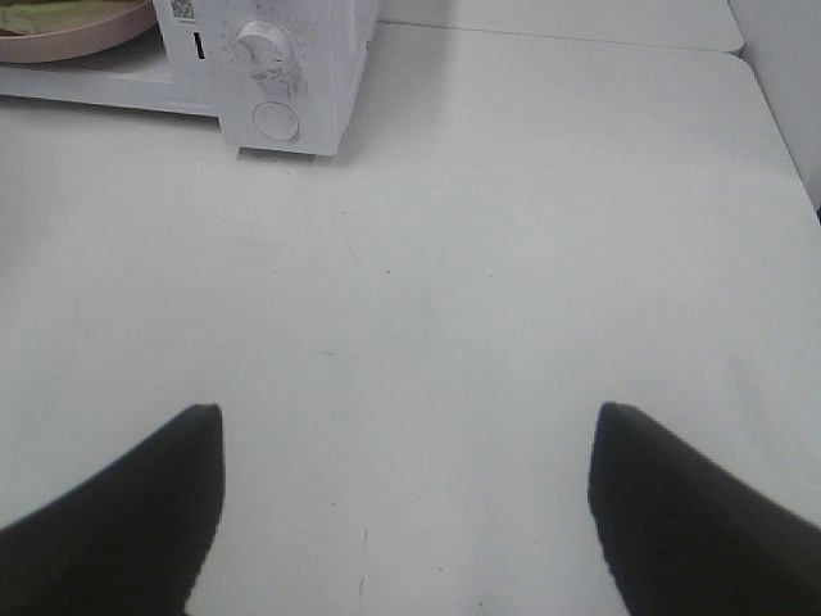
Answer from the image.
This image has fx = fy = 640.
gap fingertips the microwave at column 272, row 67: 38 centimetres
